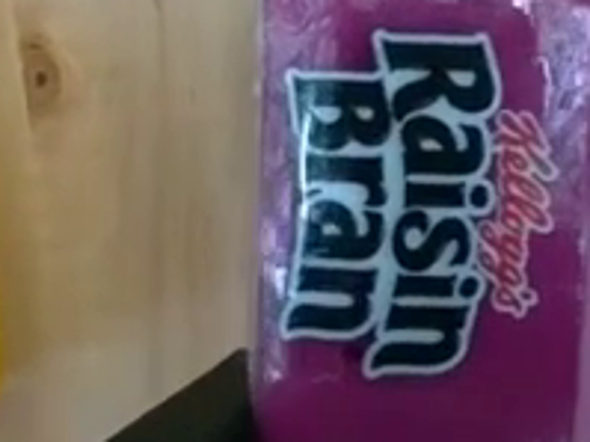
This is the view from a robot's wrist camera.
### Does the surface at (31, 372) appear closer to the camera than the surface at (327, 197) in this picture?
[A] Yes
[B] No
B

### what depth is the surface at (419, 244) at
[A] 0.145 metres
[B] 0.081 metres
B

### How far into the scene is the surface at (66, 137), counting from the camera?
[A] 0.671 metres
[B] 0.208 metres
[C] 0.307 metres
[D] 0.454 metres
B

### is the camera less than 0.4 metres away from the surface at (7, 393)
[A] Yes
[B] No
A

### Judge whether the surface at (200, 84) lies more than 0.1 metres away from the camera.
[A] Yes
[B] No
A

